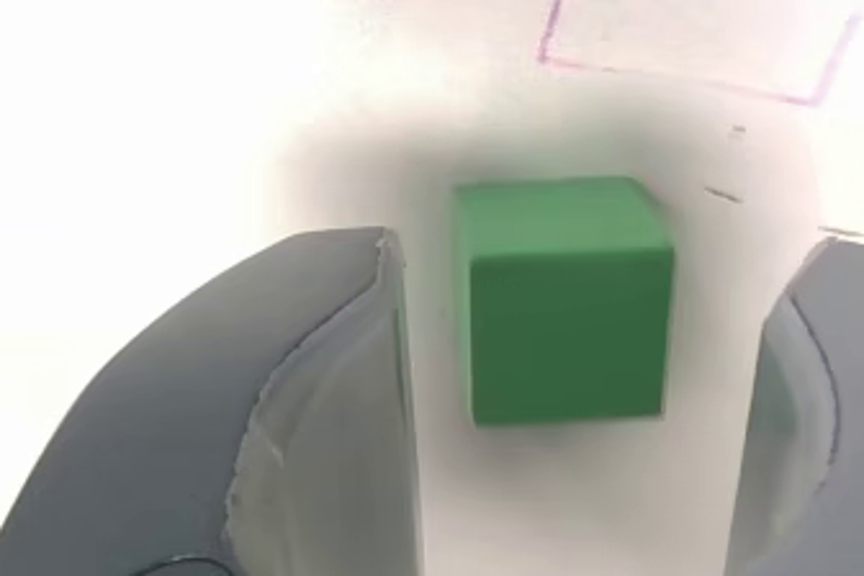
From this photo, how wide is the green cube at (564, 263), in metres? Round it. 0.04 m
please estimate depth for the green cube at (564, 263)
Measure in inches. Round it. 8 in
